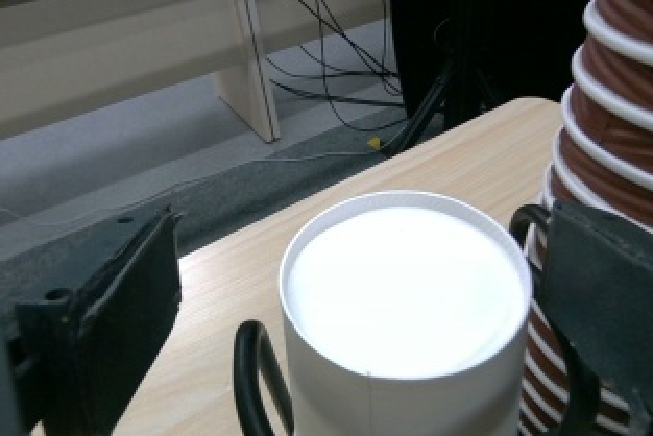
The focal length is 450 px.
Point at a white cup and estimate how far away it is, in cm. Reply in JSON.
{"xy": [407, 276], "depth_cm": 10.7}
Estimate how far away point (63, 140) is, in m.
1.865
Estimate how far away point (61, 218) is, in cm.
146.0
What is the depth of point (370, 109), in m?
1.786
